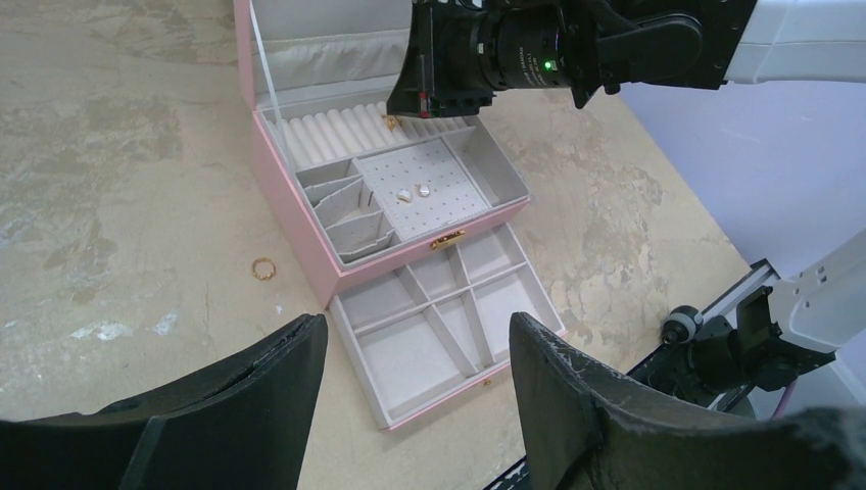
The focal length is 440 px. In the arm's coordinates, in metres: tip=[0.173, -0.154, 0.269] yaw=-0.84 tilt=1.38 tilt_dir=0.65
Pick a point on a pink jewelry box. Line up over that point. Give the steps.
Pink jewelry box: at (383, 191)
Going straight down, the gripper lands at: (312, 432)
Error right in the picture ≈ 0.025 m
Error up in the picture ≈ 0.198 m
Picture right, in the arm's axes = (cos(yaw), sin(yaw)) = (cos(-0.84), sin(-0.84)) = (0.667, -0.745)
Picture up, in the arm's axes = (-sin(yaw), cos(yaw)) = (0.745, 0.667)
Move = error right × picture right + error up × picture up = 0.025 × (0.667, -0.745) + 0.198 × (0.745, 0.667) = (0.164, 0.113) m
Target = tip + move = (0.173, -0.154) + (0.164, 0.113) = (0.337, -0.041) m
Distance to move = √(0.164² + 0.113²) = 0.199 m
Lined up before the move (within 0.02 m)? 0.199 ≥ 0.02, so no
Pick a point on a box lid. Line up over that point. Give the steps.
Box lid: at (335, 41)
Going straight down, the gripper lands at: (312, 432)
Error right in the picture ≈ -0.042 m, after correcting for the viewing angle (in raw pixels, the point is right of the landing spot)
Error up in the picture ≈ 0.311 m
Picture right, in the arm's axes = (cos(yaw), sin(yaw)) = (cos(-0.84), sin(-0.84)) = (0.667, -0.745)
Picture up, in the arm's axes = (-sin(yaw), cos(yaw)) = (0.745, 0.667)
Move = error right × picture right + error up × picture up = -0.042 × (0.667, -0.745) + 0.311 × (0.745, 0.667) = (0.204, 0.239) m
Target = tip + move = (0.173, -0.154) + (0.204, 0.239) = (0.377, 0.085) m
Distance to move = √(0.204² + 0.239²) = 0.314 m
Lined up before the move (within 0.02 m)? 0.314 ≥ 0.02, so no
